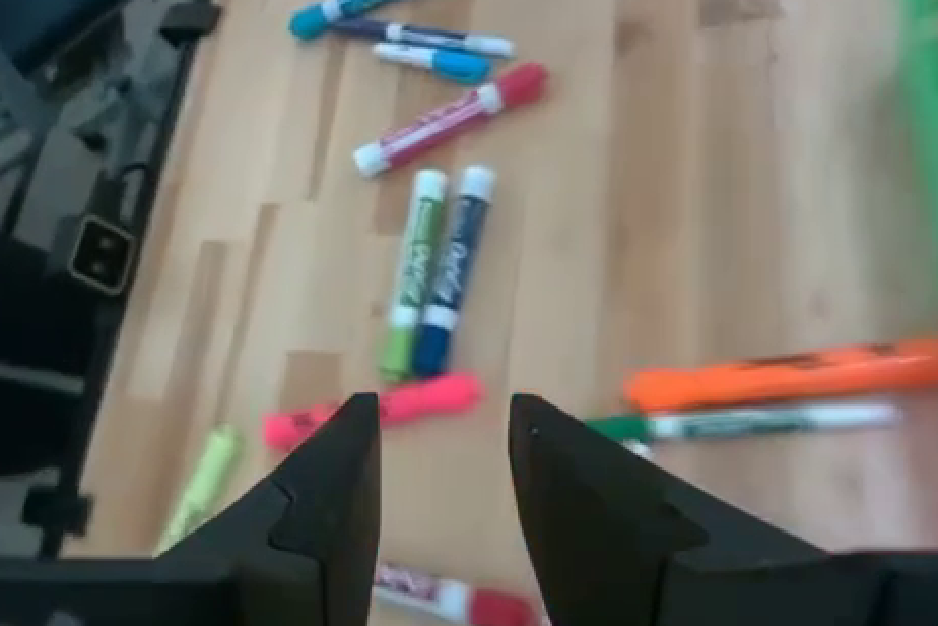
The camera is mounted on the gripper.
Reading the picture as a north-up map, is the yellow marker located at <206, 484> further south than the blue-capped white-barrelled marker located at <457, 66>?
yes
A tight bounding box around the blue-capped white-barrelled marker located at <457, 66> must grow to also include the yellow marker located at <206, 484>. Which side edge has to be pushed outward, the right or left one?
left
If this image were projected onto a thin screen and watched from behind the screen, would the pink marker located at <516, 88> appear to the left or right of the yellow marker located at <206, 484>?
left
